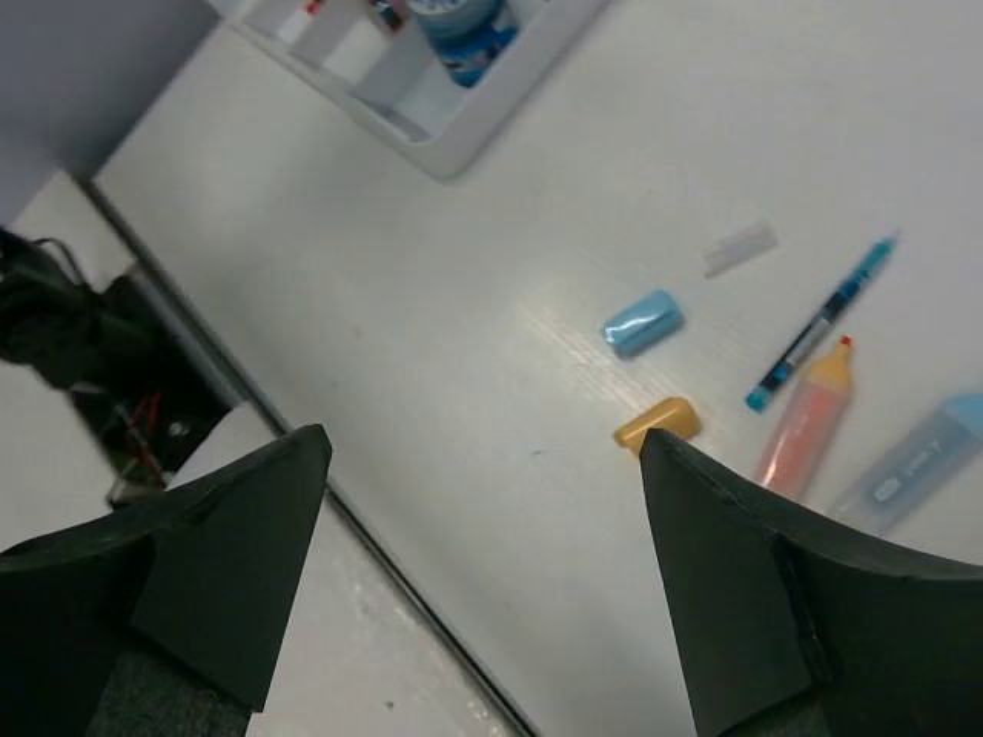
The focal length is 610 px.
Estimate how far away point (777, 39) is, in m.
0.380
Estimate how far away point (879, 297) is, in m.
0.315
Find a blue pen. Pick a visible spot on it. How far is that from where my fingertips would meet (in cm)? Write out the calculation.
Where the fingertips would meet: pixel (481, 441), depth ≈ 14.9 cm
Blue pen: pixel (851, 287), depth ≈ 31.9 cm
Forward = object depth - fingertip depth = 31.9 - 14.9 = 17.0 cm
Right of the fingertips ≈ 19.1 cm
Down from the fingertips ≈ -6.0 cm
Total distance = sqrt(forward^2 + right^2 + down^2) = sqrt(17.0^2 + 19.1^2 + (-6.0)^2) = 26.3 cm
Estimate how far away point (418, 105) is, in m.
0.478
